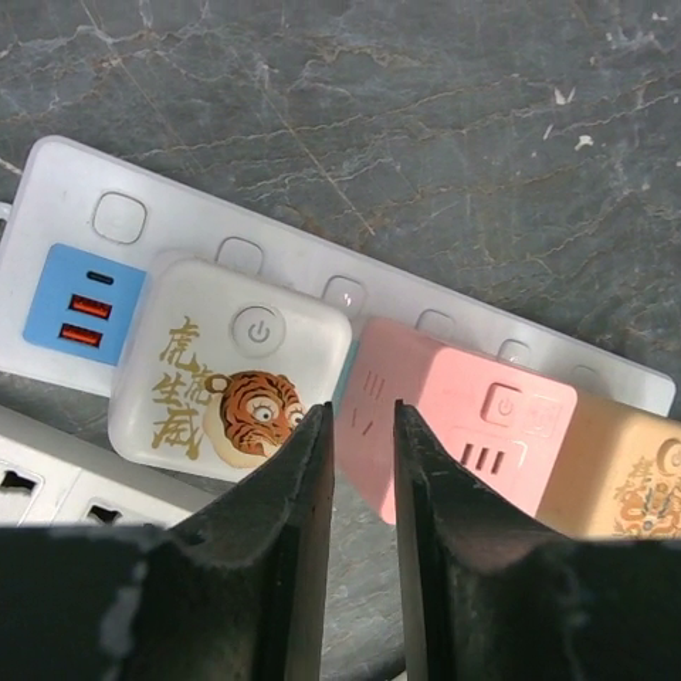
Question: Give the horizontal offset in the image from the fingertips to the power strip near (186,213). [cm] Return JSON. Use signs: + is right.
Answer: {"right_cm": -6.1}

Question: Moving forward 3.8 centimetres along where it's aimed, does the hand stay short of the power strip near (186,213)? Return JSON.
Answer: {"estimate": true}

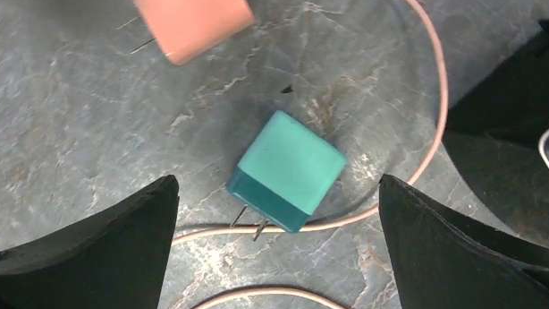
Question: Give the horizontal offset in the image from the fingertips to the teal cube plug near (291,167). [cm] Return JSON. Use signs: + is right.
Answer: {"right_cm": 0.5}

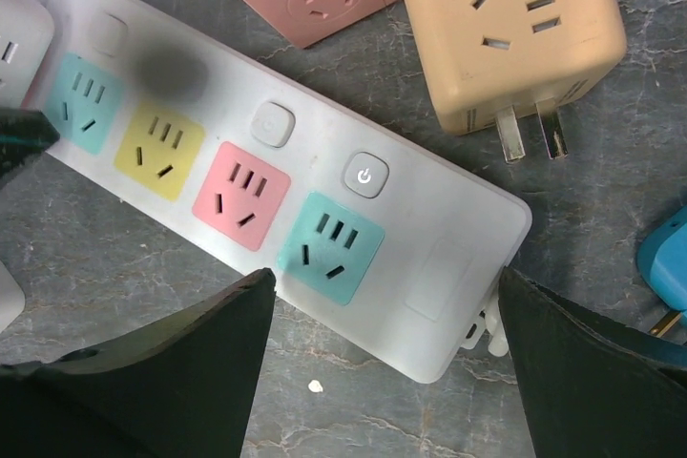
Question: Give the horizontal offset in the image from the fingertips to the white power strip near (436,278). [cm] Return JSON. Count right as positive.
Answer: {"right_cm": 1.8}

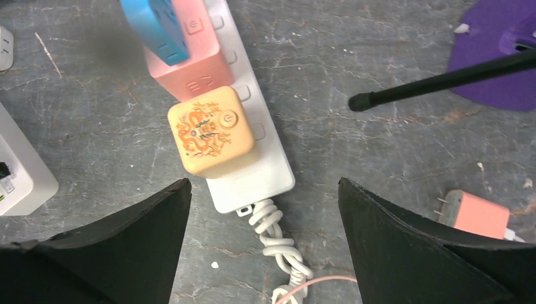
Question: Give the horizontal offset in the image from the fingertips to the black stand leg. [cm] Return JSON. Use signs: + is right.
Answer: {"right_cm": 13.8}

